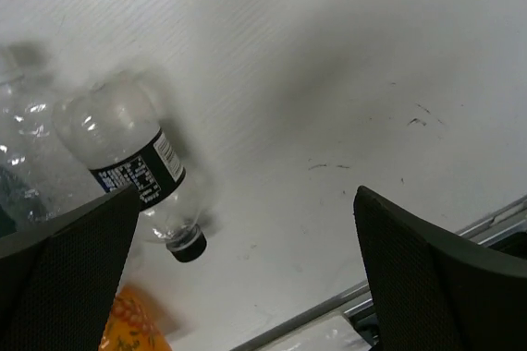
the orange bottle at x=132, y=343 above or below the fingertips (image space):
below
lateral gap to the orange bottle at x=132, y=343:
11 centimeters left
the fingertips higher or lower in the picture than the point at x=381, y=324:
higher
